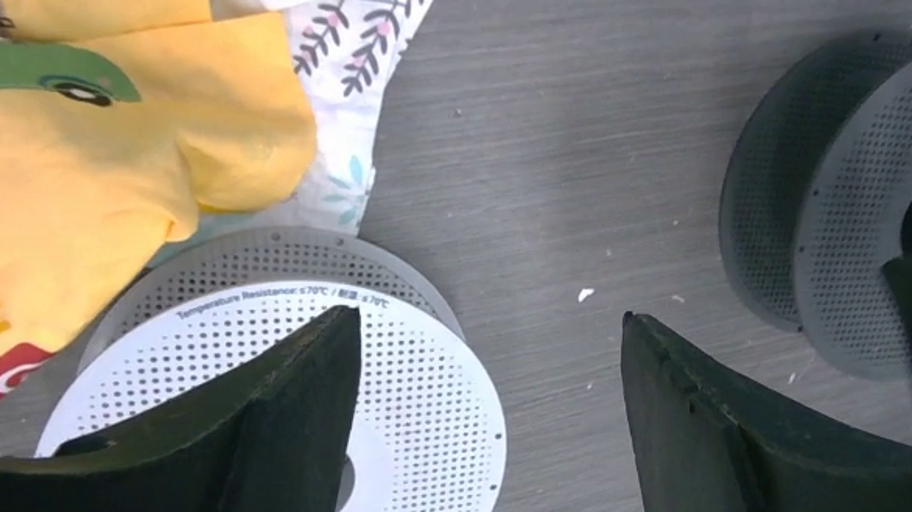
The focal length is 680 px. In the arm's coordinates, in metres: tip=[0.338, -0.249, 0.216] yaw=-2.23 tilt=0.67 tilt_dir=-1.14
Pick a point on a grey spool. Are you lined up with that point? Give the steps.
Grey spool: at (904, 153)
Spot straight below the gripper: (360, 171)
Offset right in the picture ≈ 0.271 m
Offset up in the picture ≈ 0.003 m
Picture right, in the arm's axes = (cos(yaw), sin(yaw)) = (cos(-2.23), sin(-2.23)) = (-0.612, -0.790)
Picture up, in the arm's axes = (-sin(yaw), cos(yaw)) = (0.790, -0.612)
Move = offset right × picture right + offset up × picture up = 0.271 × (-0.612, -0.790) + 0.003 × (0.790, -0.612) = (-0.163, -0.216) m
Goal = tip + move = (0.338, -0.249) + (-0.163, -0.216) = (0.175, -0.465) m
Length of the move = √((-0.163)² + (-0.216)²) = 0.271 m
Lined up (within 0.02 m)? 0.271 ≥ 0.02, so no
